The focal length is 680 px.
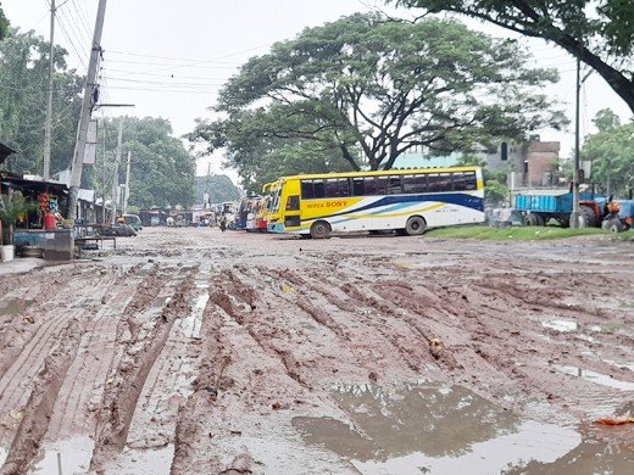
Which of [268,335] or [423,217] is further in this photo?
[423,217]

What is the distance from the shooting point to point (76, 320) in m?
7.16

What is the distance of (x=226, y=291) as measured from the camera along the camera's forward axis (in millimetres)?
9549

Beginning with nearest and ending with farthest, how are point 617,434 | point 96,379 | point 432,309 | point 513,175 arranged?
1. point 617,434
2. point 96,379
3. point 432,309
4. point 513,175

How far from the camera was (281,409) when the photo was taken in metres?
4.18

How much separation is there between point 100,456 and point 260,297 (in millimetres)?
5526

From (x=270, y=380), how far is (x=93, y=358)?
1587 millimetres

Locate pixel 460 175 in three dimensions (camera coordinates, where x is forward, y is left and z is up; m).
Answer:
(31.25, -6.57, 2.83)

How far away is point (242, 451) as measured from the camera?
137 inches

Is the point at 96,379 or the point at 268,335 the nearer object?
the point at 96,379

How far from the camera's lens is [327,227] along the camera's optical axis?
3177 cm

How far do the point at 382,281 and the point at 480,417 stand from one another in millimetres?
6305

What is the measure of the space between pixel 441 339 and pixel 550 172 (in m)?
51.8

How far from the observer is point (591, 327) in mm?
6735

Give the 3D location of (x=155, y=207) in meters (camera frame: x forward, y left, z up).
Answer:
(75.69, 18.17, 3.36)

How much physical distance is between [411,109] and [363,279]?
24.2 metres

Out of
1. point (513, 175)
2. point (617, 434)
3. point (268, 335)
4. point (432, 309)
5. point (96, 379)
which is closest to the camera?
point (617, 434)

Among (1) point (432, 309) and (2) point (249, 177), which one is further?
(2) point (249, 177)

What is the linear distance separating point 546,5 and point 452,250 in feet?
23.1

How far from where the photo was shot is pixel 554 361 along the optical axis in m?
5.39

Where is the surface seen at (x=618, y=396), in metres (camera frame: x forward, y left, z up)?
(4.50, -1.98, -1.05)

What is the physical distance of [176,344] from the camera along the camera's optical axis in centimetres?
593

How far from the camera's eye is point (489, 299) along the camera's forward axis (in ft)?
28.1
